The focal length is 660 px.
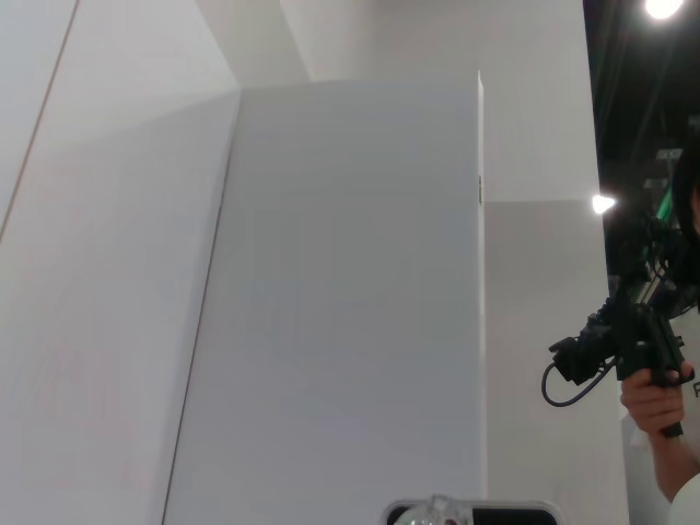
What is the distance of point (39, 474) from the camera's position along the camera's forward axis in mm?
597

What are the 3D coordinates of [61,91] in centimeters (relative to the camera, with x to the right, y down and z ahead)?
(-26.7, -16.6, 63.9)

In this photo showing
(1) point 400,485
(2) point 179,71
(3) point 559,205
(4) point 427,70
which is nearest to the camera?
(1) point 400,485

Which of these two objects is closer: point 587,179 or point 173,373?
point 173,373

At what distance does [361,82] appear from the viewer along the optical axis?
40.93 inches

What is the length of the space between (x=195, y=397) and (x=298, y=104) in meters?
0.477

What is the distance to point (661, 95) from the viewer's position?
4.160 m

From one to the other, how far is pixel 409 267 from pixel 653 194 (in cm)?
454.3

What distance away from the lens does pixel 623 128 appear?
4497 millimetres

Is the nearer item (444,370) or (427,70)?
(444,370)

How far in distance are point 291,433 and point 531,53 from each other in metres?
1.899

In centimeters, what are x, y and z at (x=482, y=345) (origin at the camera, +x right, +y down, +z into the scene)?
(17.5, 10.0, 83.7)

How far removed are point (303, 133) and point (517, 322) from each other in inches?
43.19

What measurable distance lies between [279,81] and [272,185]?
49.5 centimetres

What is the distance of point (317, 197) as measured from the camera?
3.171ft

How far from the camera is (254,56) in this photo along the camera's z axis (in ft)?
4.097

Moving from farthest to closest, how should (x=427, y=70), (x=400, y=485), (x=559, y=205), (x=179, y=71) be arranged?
(x=427, y=70) → (x=559, y=205) → (x=179, y=71) → (x=400, y=485)

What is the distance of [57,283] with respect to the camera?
0.627 metres

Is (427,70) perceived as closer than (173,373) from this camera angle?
No

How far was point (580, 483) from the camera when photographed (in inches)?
65.22

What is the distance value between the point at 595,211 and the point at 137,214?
157.5 centimetres

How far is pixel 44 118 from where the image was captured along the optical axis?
2.016 ft

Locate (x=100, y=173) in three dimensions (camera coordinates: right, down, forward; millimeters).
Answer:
(-253, -96, 698)
